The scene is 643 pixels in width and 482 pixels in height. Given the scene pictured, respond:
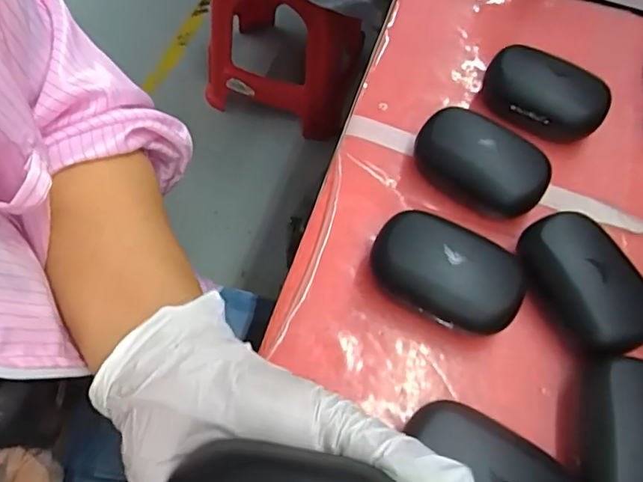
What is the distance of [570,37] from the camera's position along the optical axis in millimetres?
436

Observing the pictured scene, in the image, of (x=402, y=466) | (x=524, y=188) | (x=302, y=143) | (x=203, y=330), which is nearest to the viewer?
(x=402, y=466)

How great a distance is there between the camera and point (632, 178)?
38.4cm

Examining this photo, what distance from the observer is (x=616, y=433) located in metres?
0.248

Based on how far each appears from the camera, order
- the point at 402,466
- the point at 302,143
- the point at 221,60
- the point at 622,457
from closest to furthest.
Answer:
the point at 402,466, the point at 622,457, the point at 221,60, the point at 302,143

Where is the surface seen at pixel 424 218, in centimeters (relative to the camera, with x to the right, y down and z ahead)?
(6.0, -1.3, 30.6)

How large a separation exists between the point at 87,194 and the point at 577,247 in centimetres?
26.4

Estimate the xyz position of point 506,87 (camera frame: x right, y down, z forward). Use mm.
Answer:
(131, -108, 375)

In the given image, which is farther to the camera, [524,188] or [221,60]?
[221,60]

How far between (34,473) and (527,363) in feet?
0.821

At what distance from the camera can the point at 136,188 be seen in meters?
0.274

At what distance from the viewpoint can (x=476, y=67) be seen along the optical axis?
41.4cm

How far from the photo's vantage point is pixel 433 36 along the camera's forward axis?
1.431 ft

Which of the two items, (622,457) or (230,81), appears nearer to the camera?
(622,457)

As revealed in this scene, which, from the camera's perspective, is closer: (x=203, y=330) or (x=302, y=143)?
(x=203, y=330)

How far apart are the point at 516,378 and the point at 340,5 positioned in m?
0.826

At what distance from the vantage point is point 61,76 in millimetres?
252

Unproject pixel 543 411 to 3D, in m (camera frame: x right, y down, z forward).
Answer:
(0.122, 0.093, 0.291)

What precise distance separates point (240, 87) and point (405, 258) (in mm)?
1080

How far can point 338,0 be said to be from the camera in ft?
3.097

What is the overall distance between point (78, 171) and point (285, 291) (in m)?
0.129

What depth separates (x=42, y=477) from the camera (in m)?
0.223

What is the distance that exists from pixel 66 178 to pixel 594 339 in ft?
0.938
